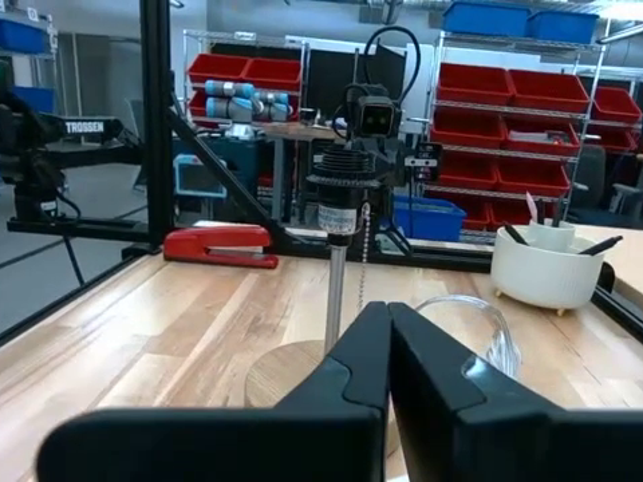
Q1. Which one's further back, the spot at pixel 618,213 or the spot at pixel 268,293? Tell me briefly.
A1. It would be the spot at pixel 618,213.

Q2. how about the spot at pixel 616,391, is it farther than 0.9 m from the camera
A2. nope

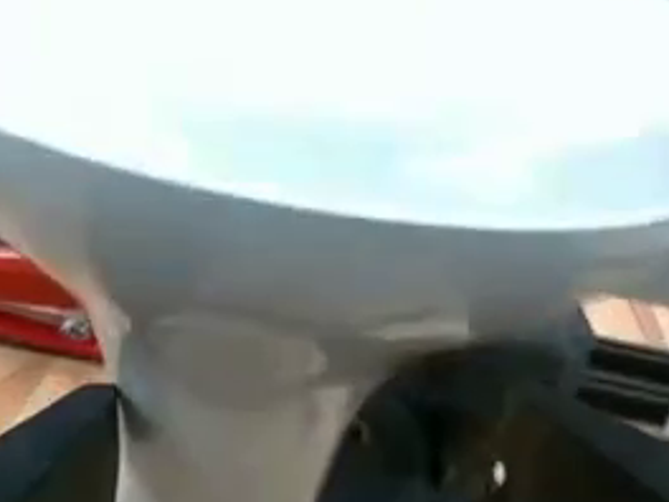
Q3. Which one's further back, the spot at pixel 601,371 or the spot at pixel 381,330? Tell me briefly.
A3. It would be the spot at pixel 601,371.

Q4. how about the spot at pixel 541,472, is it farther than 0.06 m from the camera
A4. yep

